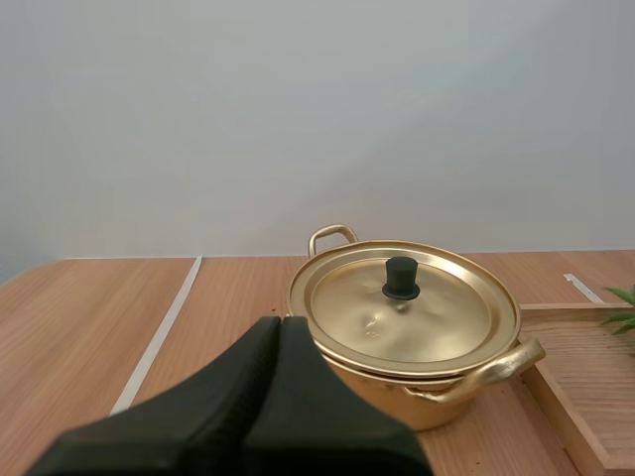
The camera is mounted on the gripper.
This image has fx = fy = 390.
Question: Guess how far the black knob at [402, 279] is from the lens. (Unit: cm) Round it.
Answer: about 28 cm

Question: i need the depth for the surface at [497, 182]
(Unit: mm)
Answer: about 468 mm

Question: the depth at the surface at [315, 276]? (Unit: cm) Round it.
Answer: about 32 cm

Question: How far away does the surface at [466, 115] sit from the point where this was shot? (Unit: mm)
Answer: about 431 mm

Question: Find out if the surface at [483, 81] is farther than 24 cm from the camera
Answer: yes

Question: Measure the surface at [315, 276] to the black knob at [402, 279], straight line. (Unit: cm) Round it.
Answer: about 8 cm

